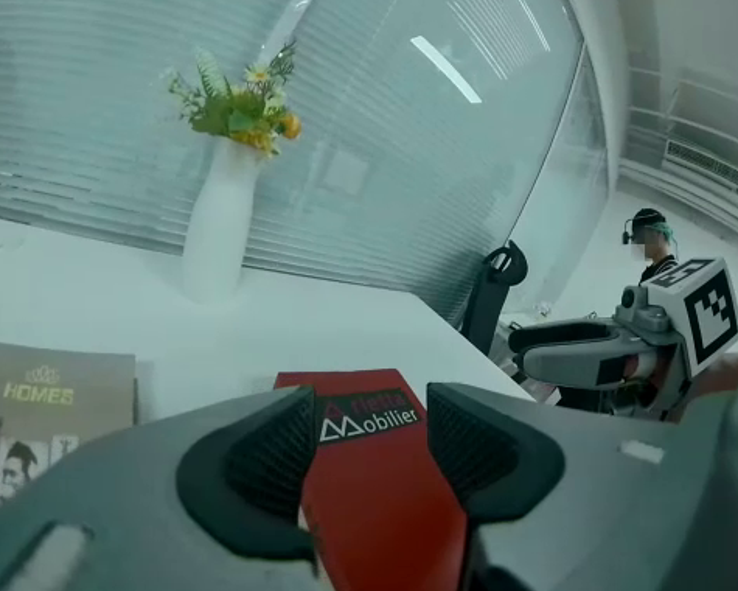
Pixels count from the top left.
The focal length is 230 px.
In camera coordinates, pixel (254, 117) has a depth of 0.212m.
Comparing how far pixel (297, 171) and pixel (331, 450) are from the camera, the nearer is pixel (331, 450).
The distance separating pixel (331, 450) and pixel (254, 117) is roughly 0.360m.
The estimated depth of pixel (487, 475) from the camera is 0.057m.
